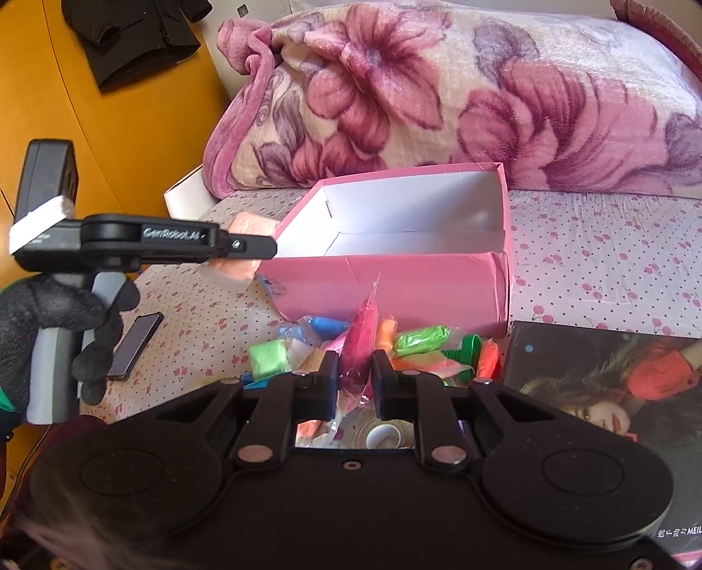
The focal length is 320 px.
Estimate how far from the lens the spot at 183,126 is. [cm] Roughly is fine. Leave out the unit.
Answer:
124
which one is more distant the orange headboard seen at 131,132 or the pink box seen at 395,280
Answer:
orange headboard
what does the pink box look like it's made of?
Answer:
cardboard
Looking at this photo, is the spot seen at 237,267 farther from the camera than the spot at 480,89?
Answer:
No.
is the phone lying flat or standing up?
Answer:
it's lying flat on the bed.
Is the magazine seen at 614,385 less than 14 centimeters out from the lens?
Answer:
No.
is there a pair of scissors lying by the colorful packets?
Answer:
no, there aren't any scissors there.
